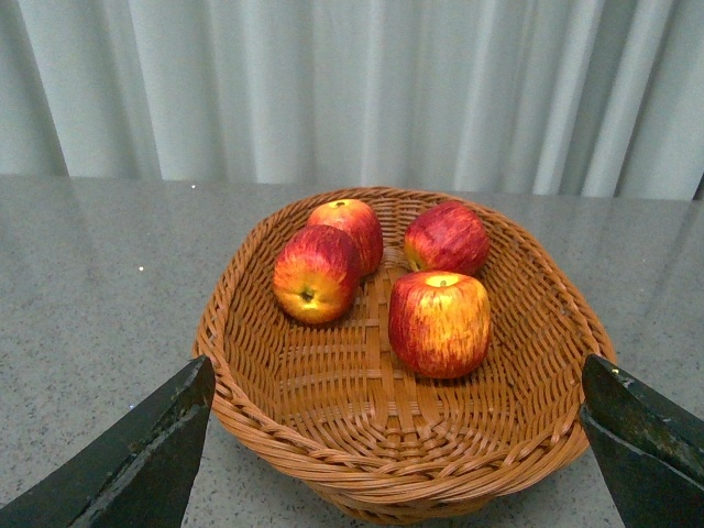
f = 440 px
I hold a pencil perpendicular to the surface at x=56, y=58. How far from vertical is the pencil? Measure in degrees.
about 87°
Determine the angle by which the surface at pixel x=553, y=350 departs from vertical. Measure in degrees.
about 28°
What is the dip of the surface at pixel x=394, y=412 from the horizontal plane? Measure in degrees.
about 2°
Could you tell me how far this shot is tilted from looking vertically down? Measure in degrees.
about 61°
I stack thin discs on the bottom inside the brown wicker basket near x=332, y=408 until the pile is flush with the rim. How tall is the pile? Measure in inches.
about 2.3 inches
